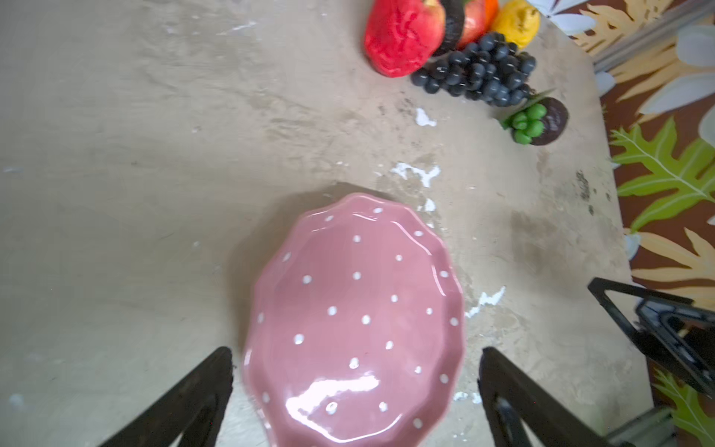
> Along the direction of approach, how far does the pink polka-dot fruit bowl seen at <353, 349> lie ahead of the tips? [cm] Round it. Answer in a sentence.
The forward distance from the fingertips along the tool axis to the pink polka-dot fruit bowl seen at <353, 349> is 8 cm.
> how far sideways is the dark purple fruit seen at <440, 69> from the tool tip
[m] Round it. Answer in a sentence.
The lateral shift required before the jaws line up with the dark purple fruit seen at <440, 69> is 0.09 m right.
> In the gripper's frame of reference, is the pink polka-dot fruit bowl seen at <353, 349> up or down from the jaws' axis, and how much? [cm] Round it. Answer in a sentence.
The gripper's vertical error to the pink polka-dot fruit bowl seen at <353, 349>, expressed in its own frame, is 10 cm down.
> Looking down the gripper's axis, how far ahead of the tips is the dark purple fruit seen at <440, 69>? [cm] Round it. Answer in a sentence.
Moving straight along its axis, the tool tip reaches the level of the dark purple fruit seen at <440, 69> after 25 cm.
